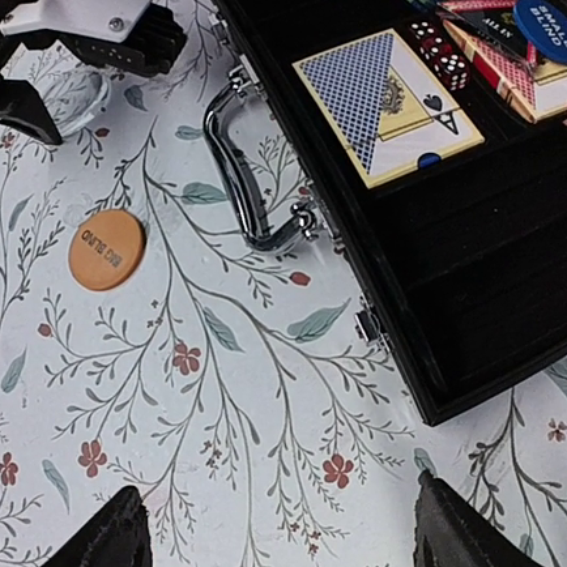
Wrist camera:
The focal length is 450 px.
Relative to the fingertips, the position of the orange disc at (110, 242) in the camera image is higher.
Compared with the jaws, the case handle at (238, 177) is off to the left.
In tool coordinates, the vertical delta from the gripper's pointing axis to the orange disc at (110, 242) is 0.6 cm up.
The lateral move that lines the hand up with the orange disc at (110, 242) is 9.2 cm to the left.
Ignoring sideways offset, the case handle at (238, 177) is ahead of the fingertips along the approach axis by 16.3 cm.
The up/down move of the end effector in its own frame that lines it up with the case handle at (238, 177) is 3.9 cm up.
